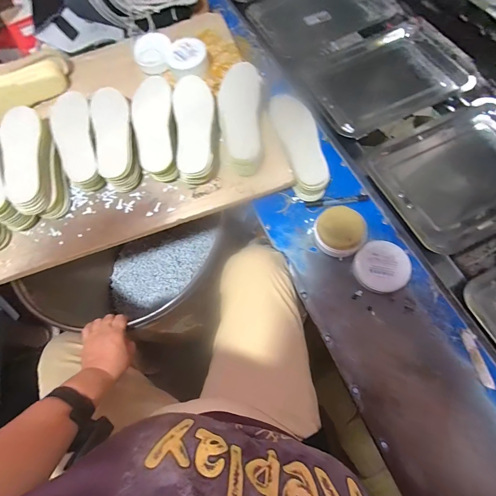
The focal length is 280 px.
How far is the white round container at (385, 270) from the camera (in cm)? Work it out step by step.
Edges: (351, 266), (412, 266)
True size ≈ 12.0 cm
Size in the image = 412 - 351 = 61 px
Distance from the camera = focal length * true size / size in the image = 280 * 12.0 / 61 = 55.1 cm
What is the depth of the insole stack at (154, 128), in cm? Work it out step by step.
Edges: (149, 76), (157, 180)
True size ≈ 23.3 cm
Size in the image = sqrt((157 - 149)^2 + (180 - 76)^2) = 104 px
Distance from the camera = focal length * true size / size in the image = 280 * 23.3 / 104 = 62.7 cm
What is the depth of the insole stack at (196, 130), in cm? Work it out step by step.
Edges: (193, 74), (193, 185)
True size ≈ 24.6 cm
Size in the image = 185 - 74 = 111 px
Distance from the camera = focal length * true size / size in the image = 280 * 24.6 / 111 = 62.1 cm
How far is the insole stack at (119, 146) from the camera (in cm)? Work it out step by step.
Edges: (104, 87), (124, 192)
True size ≈ 24.5 cm
Size in the image = sqrt((124 - 104)^2 + (192 - 87)^2) = 107 px
Distance from the camera = focal length * true size / size in the image = 280 * 24.5 / 107 = 64.1 cm
